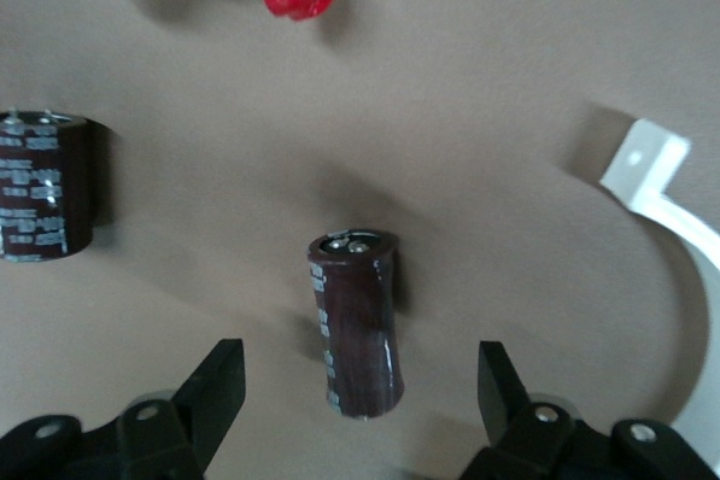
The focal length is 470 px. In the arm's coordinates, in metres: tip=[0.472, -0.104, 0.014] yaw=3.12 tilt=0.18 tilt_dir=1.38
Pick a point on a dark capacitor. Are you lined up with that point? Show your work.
Dark capacitor: at (355, 325)
Spot straight below the gripper: (360, 372)
Offset right in the image ~ -0.001 m
Offset up in the image ~ 0.020 m
Image right, in the arm's axes = (cos(yaw), sin(yaw)) = (cos(3.12), sin(3.12)) = (-1.000, 0.022)
Image up, in the arm's axes = (-sin(yaw), cos(yaw)) = (-0.022, -1.000)
Move = offset right * image right + offset up * image up = -0.001 * (-1.000, 0.022) + 0.020 * (-0.022, -1.000) = (0.001, -0.020) m
Goal = tip + move = (0.472, -0.104) + (0.001, -0.020) = (0.473, -0.124) m
Distance to move = sqrt(0.001**2 + (-0.020)**2) = 0.02002 m
Lined up (within 0.02 m)? 0.02002 >= 0.02, so no
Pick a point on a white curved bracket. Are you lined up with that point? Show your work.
White curved bracket: at (712, 263)
Spot straight below the gripper: (360, 372)
Offset right in the image ~ 0.114 m
Offset up in the image ~ 0.040 m
Image right, in the arm's axes = (cos(yaw), sin(yaw)) = (cos(3.12), sin(3.12)) = (-1.000, 0.022)
Image up, in the arm's axes = (-sin(yaw), cos(yaw)) = (-0.022, -1.000)
Move = offset right * image right + offset up * image up = 0.114 * (-1.000, 0.022) + 0.040 * (-0.022, -1.000) = (-0.115, -0.037) m
Goal = tip + move = (0.472, -0.104) + (-0.115, -0.037) = (0.357, -0.141) m
Distance to move = sqrt((-0.115)**2 + (-0.037)**2) = 0.121 m
Lined up (within 0.02 m)? 0.121 >= 0.02, so no
